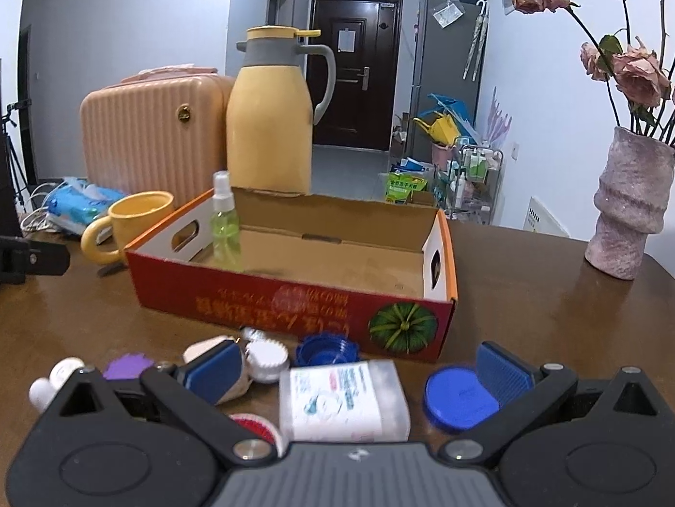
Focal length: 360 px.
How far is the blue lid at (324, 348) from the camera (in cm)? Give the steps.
Physical size ≈ 5.3 cm
Edge pixels: (295, 351), (357, 346)
Size in pixels = sqrt((357 - 295)^2 + (351 - 346)^2) = 62 px
Distance from the camera = focal length * physical size / size in pixels = 360 * 5.3 / 62 = 30.8 cm
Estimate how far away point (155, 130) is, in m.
0.49
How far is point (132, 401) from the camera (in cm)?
7.3
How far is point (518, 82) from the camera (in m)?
1.67
